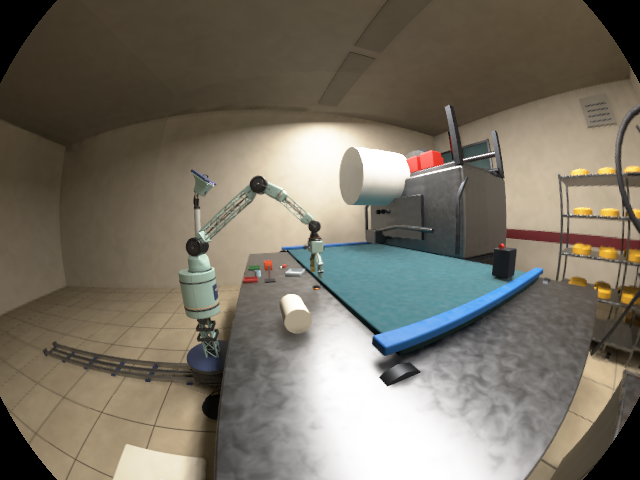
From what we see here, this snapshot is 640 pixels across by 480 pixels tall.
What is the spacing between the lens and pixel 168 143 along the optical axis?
367.5cm

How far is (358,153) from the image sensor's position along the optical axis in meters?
2.803

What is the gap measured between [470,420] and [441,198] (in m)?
2.457

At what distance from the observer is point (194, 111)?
369.3cm

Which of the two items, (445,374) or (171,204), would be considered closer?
(445,374)

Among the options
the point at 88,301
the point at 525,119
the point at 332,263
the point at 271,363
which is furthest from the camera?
the point at 525,119

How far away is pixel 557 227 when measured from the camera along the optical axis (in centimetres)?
239.2

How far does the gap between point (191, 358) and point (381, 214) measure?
3298mm

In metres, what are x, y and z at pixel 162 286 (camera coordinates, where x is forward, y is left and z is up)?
(3.897, 3.590, -1.060)

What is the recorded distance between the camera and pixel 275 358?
2.230ft

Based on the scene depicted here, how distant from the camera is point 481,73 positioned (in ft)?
7.249

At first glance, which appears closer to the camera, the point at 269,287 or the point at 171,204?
the point at 269,287

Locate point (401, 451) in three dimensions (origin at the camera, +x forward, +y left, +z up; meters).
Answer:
(0.274, -0.174, -0.453)

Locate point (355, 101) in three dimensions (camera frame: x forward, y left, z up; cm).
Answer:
(403.9, -78.8, 307.6)

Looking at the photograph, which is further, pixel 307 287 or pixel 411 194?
pixel 411 194

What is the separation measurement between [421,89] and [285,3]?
309.5 centimetres

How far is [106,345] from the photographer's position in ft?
4.733

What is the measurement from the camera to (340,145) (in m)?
4.827

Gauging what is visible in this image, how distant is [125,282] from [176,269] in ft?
5.208

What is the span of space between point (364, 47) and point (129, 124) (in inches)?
213.46

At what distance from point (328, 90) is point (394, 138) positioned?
2.530 metres

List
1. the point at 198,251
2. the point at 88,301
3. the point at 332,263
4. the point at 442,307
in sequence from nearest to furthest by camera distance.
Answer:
the point at 442,307
the point at 198,251
the point at 332,263
the point at 88,301

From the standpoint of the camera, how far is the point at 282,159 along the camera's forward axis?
14.688 ft
